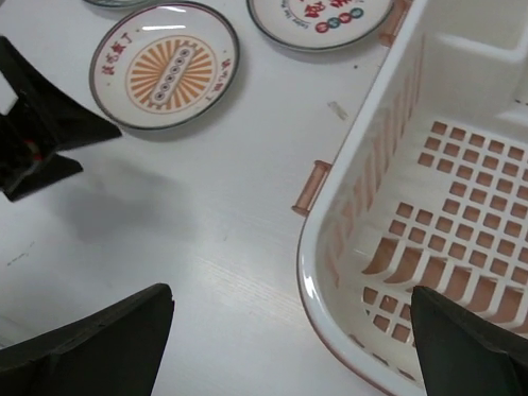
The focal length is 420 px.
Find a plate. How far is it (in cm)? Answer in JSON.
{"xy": [165, 64], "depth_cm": 55.4}
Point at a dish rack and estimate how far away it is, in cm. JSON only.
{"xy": [479, 186], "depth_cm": 44.8}
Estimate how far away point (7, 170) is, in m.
0.378
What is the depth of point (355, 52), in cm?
53.1
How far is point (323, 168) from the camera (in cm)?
33.0
